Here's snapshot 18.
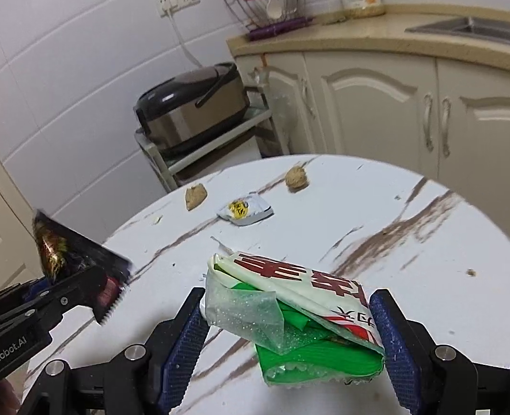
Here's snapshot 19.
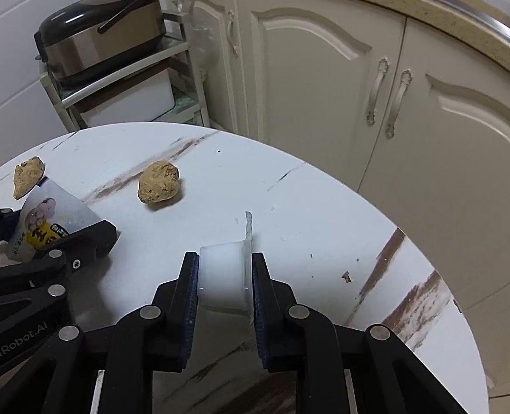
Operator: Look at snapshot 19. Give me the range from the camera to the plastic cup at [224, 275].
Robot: Looking through the camera, the plastic cup at [224, 275] is about 11 centimetres away.
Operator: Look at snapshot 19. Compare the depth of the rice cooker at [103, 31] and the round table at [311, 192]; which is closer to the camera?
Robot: For the rice cooker at [103, 31] versus the round table at [311, 192], closer to the camera is the round table.
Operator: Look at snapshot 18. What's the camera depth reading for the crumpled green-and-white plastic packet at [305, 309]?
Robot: The z-distance from the camera to the crumpled green-and-white plastic packet at [305, 309] is 8 centimetres.
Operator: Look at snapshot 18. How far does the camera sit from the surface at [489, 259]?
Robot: The distance from the camera to the surface at [489, 259] is 17 centimetres.
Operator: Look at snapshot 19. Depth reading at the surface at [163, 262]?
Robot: As far as I can tell, the surface at [163, 262] is 13 centimetres from the camera.
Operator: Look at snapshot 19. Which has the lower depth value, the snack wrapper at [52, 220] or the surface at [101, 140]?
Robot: Comparing how far the snack wrapper at [52, 220] and the surface at [101, 140] are from the camera, the nearer is the snack wrapper at [52, 220].
